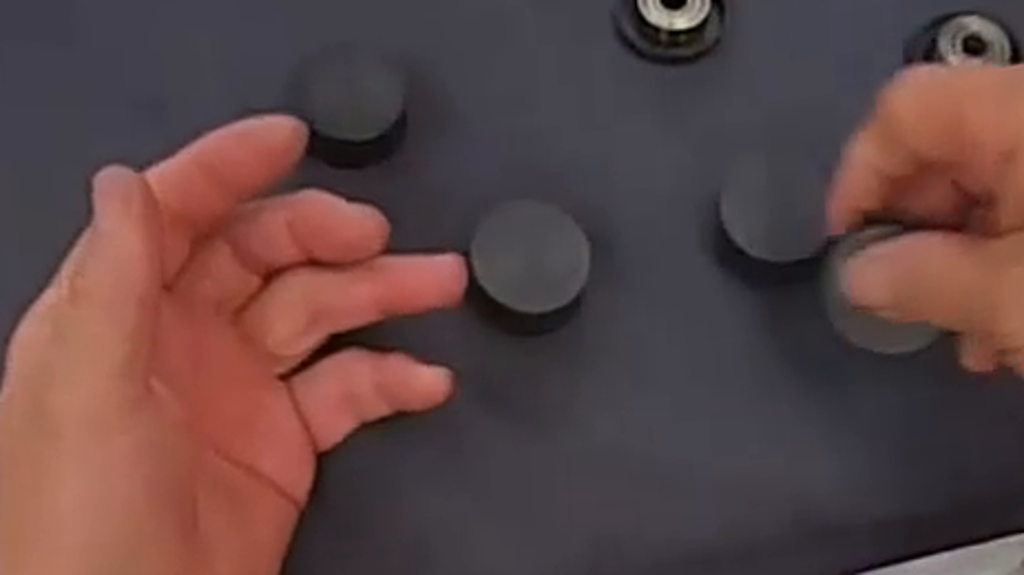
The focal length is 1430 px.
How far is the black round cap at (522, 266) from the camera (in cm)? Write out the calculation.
Edge pixels: (529, 199), (529, 334)
Real size ≈ 3.7 cm
Apparent size = 334 - 199 = 135 px
Distance from the camera = focal length × real size / apparent size = 1430 × 3.7 / 135 = 39.2 cm
